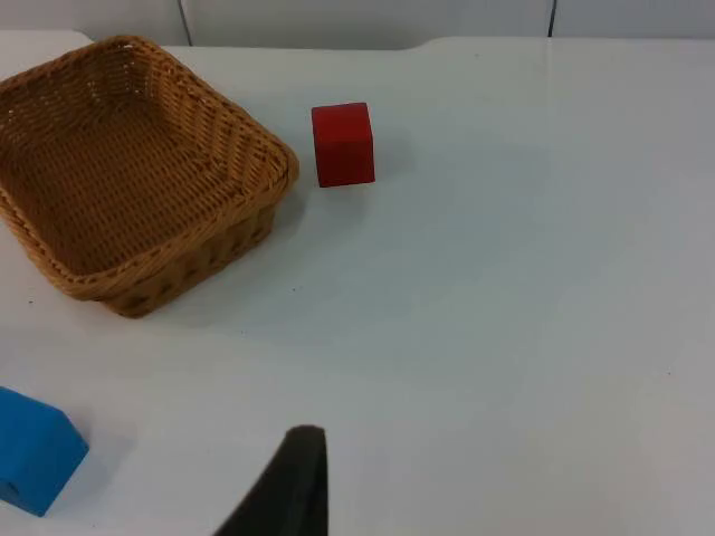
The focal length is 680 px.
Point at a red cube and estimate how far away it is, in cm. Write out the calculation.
Location: (341, 144)
Edges: (339, 104), (348, 185)
Span in the image = √((348 − 339)² + (185 − 104)²) = 81 px
Actual span ≈ 6.8 cm
Depth = focal length × actual span ÷ span in the image = 680 × 6.8 ÷ 81 = 57.1 cm
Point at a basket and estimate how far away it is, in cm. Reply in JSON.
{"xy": [229, 113], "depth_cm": 55.2}
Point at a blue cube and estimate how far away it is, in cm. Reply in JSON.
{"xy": [35, 449], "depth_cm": 38.7}
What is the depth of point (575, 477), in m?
0.40
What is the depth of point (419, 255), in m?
0.53
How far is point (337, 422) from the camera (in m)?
0.44
